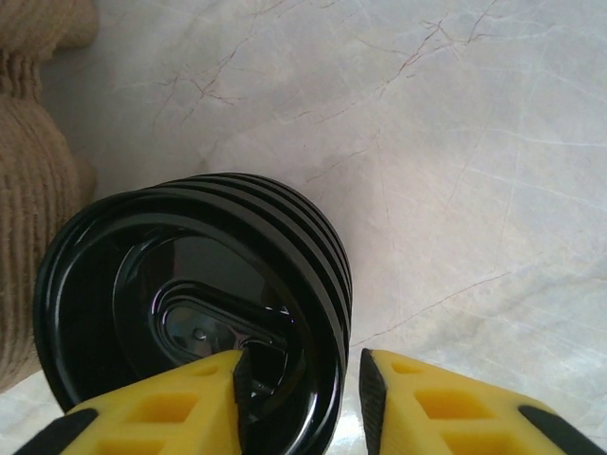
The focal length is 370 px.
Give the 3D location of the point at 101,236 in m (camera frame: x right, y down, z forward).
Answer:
(-0.051, 0.002, 0.096)

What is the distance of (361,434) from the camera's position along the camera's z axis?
0.560 ft

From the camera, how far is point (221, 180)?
11.3 centimetres

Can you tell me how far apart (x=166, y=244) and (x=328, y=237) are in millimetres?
53

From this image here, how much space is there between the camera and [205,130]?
159 mm

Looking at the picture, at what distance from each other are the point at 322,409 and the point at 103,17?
0.174 meters

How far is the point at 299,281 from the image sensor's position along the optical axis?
0.279 feet

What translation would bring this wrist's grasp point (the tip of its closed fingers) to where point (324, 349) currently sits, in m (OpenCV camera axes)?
(0.005, -0.007, -0.005)

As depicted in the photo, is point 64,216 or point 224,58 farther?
point 224,58

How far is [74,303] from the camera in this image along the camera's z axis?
0.107 m

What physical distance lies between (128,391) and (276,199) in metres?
0.060

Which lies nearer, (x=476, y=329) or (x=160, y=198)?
(x=160, y=198)

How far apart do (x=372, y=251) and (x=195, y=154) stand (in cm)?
8.7

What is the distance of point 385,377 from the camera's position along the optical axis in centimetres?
7.3

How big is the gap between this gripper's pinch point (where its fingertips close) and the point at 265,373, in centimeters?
2.0

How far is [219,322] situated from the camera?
0.111 meters

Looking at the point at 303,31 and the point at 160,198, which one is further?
the point at 303,31

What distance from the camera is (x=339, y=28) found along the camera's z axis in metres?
0.149

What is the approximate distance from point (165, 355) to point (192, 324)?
0.055 ft

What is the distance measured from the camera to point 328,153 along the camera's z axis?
0.511ft

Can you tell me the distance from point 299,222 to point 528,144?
0.345ft

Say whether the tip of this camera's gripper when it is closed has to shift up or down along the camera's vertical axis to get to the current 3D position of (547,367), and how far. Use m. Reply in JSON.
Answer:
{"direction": "down", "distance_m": 0.024}

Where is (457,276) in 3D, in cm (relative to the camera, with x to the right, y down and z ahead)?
(6.7, 2.0, 15.7)

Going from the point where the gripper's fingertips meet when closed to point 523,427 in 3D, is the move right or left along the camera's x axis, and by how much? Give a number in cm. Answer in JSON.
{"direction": "right", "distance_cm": 3.3}

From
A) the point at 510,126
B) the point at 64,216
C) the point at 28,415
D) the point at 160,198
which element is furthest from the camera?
the point at 28,415

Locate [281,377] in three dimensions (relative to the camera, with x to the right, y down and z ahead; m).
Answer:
(-0.005, 0.043, 0.107)

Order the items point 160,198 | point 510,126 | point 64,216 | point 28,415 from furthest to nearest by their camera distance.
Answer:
point 28,415
point 510,126
point 64,216
point 160,198
